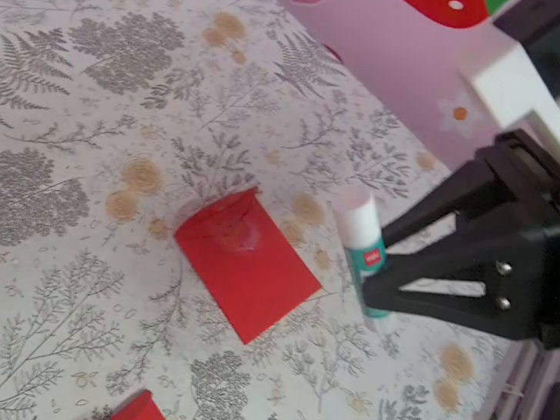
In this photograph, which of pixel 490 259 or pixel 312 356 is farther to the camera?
pixel 312 356

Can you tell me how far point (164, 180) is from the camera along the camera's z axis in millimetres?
475

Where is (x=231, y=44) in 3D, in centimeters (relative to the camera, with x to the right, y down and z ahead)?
(-6.4, -18.7, 62.3)

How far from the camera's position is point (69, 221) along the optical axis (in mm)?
407

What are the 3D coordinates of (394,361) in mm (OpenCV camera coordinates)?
(99, 130, 497)

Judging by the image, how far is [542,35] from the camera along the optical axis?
8.64 inches

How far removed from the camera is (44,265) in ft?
1.247

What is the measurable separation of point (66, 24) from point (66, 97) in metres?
0.097

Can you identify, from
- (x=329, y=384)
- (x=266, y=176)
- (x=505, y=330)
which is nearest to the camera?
(x=505, y=330)

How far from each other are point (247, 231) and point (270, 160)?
9.5cm

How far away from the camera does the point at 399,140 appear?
2.209 ft

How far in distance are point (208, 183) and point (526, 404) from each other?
0.364 meters

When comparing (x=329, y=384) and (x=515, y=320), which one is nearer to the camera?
(x=515, y=320)

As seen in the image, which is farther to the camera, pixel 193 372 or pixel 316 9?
pixel 316 9

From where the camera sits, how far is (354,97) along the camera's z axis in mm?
679

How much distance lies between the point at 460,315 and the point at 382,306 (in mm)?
37

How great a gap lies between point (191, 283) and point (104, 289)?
0.076 metres

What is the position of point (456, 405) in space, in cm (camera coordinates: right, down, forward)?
(15.5, 16.7, 50.6)

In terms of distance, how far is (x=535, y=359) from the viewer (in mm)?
580

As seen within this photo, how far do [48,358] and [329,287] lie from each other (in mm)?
263

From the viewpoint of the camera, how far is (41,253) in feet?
1.256

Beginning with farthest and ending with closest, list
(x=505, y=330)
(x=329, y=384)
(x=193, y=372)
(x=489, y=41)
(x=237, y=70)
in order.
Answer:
(x=237, y=70)
(x=329, y=384)
(x=193, y=372)
(x=505, y=330)
(x=489, y=41)

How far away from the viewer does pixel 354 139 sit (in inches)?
24.94
